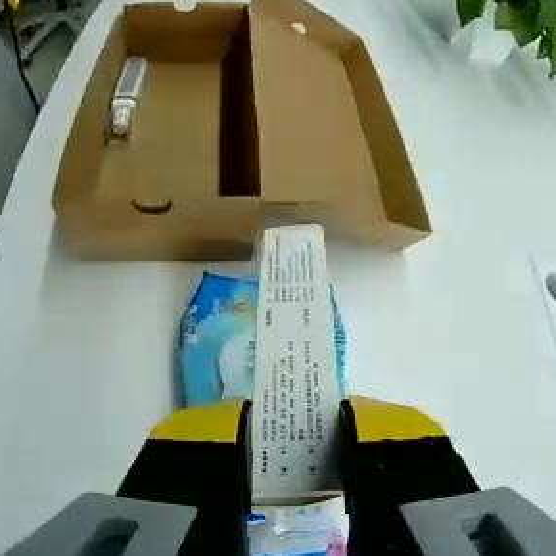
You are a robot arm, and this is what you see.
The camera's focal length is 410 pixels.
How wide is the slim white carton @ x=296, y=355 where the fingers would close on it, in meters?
0.028 meters
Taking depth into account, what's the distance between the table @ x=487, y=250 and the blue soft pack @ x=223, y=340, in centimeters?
29.2 centimeters
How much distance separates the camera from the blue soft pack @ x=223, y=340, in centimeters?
26.7 centimeters
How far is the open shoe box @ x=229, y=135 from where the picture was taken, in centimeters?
42.0 centimeters
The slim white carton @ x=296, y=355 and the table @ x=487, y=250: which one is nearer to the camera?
the slim white carton
